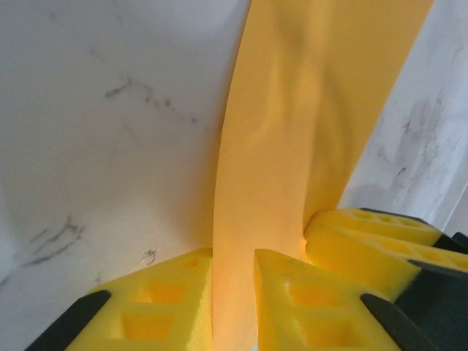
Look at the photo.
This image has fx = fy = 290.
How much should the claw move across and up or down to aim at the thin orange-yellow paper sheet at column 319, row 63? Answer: Go 0.029 metres to the right and 0.057 metres up.
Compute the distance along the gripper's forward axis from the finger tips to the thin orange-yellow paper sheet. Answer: About 0.038 metres, forward only.
